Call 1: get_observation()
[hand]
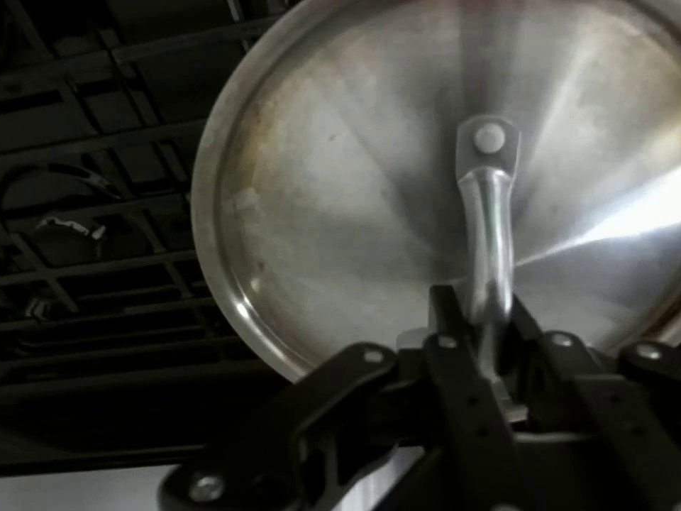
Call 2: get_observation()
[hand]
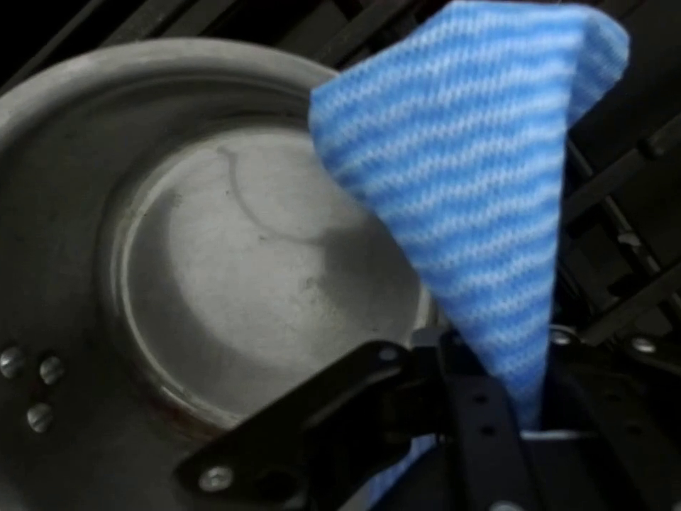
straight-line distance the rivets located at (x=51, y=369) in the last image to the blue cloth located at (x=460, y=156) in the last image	14.5 cm
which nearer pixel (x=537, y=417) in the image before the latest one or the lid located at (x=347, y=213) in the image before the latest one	Pixel (x=537, y=417) in the image before the latest one
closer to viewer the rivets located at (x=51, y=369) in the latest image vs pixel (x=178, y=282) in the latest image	The rivets located at (x=51, y=369) in the latest image
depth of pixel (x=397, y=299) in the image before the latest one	19.2 cm
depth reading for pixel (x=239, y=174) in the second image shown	19.3 cm
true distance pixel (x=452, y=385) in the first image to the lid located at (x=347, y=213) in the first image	9.1 cm
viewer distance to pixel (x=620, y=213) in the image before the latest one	16.9 cm
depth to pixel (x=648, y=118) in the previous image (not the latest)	15.3 cm
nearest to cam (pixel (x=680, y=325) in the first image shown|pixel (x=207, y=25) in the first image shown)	Pixel (x=680, y=325) in the first image shown
